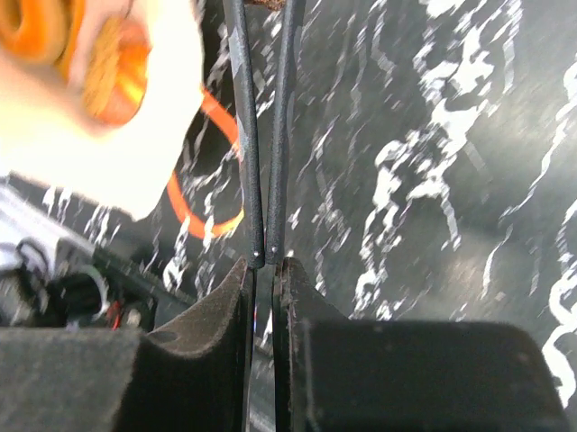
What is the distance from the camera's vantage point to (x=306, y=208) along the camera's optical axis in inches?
13.39

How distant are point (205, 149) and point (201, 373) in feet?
1.186

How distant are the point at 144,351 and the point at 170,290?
42.5 cm

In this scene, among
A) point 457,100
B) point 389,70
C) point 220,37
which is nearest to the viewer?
point 457,100

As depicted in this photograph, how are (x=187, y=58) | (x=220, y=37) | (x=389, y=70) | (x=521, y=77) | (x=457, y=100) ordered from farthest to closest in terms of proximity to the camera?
(x=220, y=37), (x=187, y=58), (x=389, y=70), (x=457, y=100), (x=521, y=77)

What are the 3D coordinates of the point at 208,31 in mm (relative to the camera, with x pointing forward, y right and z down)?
(374, -76, -177)

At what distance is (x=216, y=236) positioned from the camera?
39.5 centimetres

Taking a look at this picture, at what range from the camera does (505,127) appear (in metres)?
0.257

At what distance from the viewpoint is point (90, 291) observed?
46.5 centimetres

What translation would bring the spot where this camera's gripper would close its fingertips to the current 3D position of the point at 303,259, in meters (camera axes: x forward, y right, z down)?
(0.197, 0.021, 0.020)

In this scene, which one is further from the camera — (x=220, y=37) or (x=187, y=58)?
(x=220, y=37)

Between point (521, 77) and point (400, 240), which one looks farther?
point (400, 240)

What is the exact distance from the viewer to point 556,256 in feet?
0.817

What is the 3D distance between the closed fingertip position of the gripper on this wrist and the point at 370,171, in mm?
182

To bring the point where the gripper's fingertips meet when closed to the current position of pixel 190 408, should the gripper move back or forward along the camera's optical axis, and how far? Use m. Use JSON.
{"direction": "back", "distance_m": 0.096}

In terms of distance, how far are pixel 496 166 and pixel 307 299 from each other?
219 mm

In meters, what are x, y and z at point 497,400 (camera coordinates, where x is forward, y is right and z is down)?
(0.030, 0.017, 0.015)

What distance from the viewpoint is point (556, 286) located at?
0.251m

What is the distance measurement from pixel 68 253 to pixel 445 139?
500 mm

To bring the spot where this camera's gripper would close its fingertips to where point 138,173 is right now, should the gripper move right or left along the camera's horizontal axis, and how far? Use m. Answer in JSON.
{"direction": "left", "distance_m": 0.128}

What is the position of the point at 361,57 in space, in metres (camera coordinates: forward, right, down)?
(0.302, 0.057, -0.123)

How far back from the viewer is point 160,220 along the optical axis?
1.427 feet

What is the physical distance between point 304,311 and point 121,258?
44.3 centimetres

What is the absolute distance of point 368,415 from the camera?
0.030 metres

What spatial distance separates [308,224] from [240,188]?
8.4 cm

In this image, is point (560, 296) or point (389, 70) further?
point (389, 70)

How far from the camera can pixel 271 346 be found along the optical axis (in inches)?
14.79
